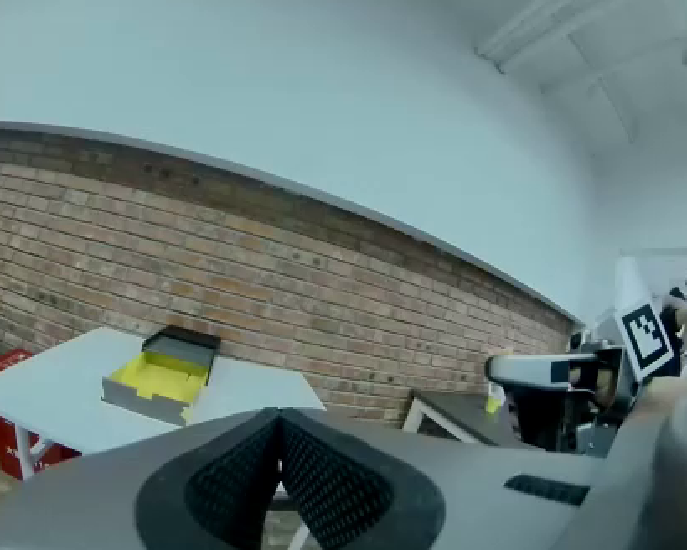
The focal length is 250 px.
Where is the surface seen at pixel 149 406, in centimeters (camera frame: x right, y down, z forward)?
(-35.8, 25.8, 35.4)

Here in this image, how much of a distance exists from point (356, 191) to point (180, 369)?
0.827m

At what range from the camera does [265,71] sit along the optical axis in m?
0.771

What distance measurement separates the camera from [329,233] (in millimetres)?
1021

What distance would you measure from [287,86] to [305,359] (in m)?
1.062

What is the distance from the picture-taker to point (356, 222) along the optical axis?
1.072 metres

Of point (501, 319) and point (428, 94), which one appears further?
point (501, 319)

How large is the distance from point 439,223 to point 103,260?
134.7cm

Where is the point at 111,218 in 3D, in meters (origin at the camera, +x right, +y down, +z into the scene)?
(-0.821, -0.222, 0.659)

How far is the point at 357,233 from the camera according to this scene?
1075mm

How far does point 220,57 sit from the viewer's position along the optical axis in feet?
2.288

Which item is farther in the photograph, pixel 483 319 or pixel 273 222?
pixel 483 319

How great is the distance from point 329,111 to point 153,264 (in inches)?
34.20

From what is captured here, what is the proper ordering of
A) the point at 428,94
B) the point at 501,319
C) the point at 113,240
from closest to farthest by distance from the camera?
1. the point at 113,240
2. the point at 428,94
3. the point at 501,319

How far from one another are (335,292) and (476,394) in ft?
3.629

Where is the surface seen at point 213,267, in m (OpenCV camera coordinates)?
(-0.464, -0.031, 0.829)

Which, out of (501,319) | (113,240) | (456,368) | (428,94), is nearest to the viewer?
(113,240)

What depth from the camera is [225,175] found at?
84.4 cm

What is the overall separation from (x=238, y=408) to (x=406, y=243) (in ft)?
3.154

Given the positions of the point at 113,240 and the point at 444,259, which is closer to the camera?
the point at 113,240

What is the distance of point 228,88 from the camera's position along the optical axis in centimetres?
71.6

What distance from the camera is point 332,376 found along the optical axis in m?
1.033

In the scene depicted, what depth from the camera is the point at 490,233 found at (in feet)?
4.067
